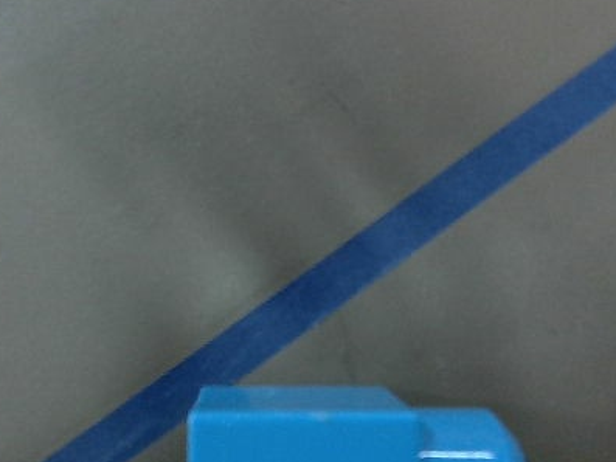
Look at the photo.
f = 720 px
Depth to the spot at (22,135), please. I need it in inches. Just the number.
5.8

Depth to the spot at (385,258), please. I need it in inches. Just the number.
5.9

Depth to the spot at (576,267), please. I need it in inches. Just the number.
5.9

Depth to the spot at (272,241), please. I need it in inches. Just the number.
5.8

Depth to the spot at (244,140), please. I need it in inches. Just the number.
5.9

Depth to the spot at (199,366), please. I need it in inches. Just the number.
5.7

